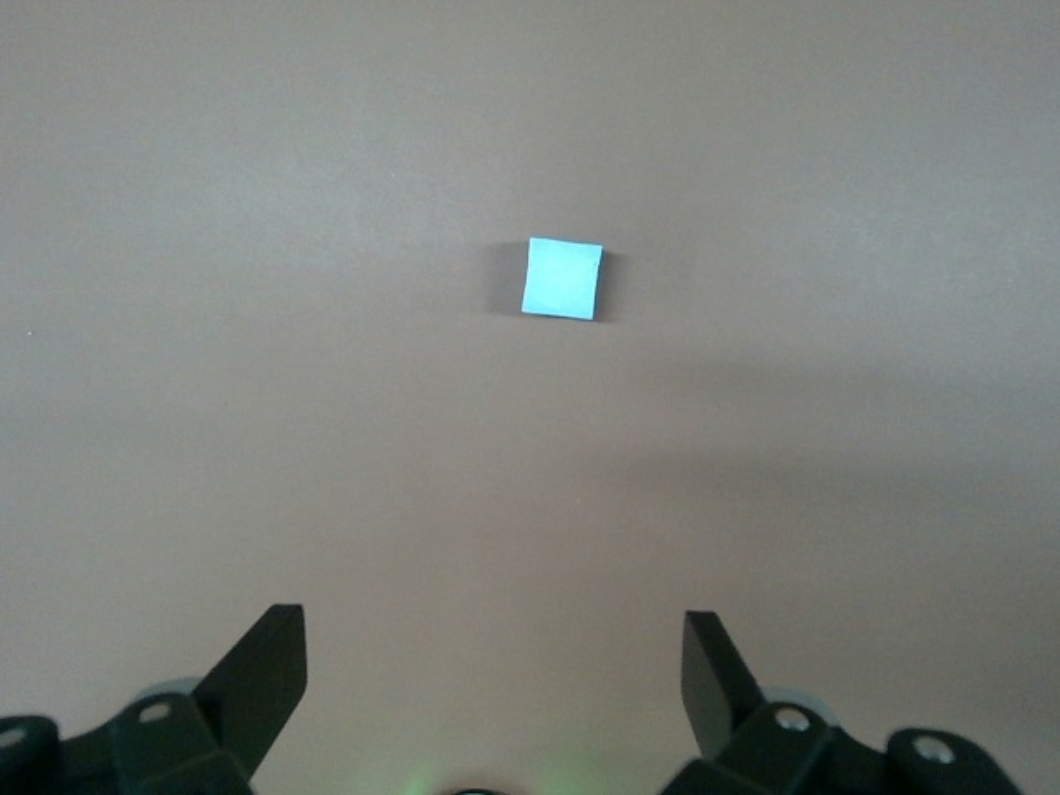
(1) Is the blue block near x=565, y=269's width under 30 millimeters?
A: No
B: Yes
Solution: A
